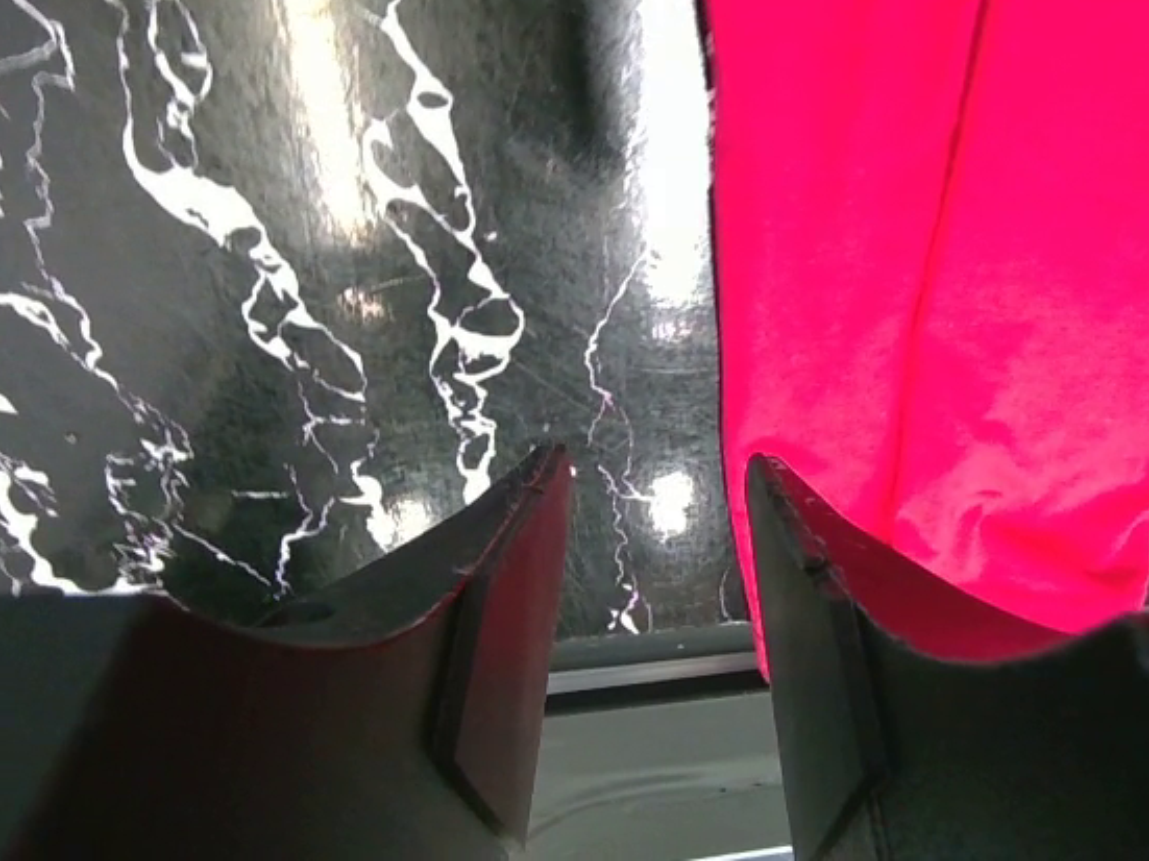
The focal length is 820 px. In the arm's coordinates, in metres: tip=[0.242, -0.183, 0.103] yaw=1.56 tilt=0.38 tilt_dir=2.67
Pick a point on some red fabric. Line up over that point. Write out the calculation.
Red fabric: pixel (1020, 88)
Where the gripper would land: (604, 270)
Offset right in the image ~ 0.107 m
Offset up in the image ~ 0.050 m
Image right, in the arm's axes = (cos(yaw), sin(yaw)) = (cos(1.56), sin(1.56)) = (0.011, 1.000)
Image up, in the arm's axes = (-sin(yaw), cos(yaw)) = (-1.000, 0.011)
Move = offset right * image right + offset up * image up = 0.107 * (0.011, 1.000) + 0.050 * (-1.000, 0.011) = (-0.049, 0.108) m
New position = tip + move = (0.242, -0.183) + (-0.049, 0.108) = (0.193, -0.075) m
Length of the move = sqrt((-0.049)**2 + 0.108**2) = 0.119 m
Lined up already (within 0.02 m)? 0.119 >= 0.02, so no
